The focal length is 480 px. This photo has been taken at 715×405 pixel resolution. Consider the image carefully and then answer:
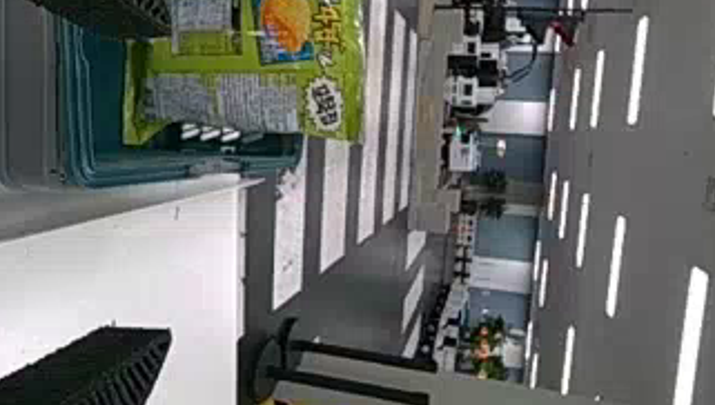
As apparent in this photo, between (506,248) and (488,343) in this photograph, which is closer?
(488,343)

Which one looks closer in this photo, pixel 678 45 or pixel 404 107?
pixel 678 45

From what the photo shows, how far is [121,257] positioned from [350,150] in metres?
3.349

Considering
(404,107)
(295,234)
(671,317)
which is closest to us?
(295,234)

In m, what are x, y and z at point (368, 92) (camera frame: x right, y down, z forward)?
(0.094, -0.959, 4.155)

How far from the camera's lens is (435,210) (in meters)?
6.820

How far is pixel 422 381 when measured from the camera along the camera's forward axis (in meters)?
2.990

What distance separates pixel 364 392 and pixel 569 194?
28.845 ft

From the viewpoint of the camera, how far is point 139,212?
511mm

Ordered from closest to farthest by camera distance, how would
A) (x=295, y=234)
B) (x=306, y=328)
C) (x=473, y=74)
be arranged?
(x=295, y=234), (x=306, y=328), (x=473, y=74)

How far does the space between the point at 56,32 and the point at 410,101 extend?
6142mm

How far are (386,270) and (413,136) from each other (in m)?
1.970

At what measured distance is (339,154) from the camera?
11.707 feet

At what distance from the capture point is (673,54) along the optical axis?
15.195 ft

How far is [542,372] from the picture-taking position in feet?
35.833

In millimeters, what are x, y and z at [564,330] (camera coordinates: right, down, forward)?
(3821, 2363, 9018)

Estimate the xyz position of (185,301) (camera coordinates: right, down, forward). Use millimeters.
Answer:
(-214, 124, 606)

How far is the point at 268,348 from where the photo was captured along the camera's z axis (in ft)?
8.537

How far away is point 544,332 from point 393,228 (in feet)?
23.784

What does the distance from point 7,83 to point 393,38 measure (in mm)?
4910

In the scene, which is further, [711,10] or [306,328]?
[711,10]

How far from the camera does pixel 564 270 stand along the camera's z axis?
31.434 ft

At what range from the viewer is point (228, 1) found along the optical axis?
42.3 centimetres
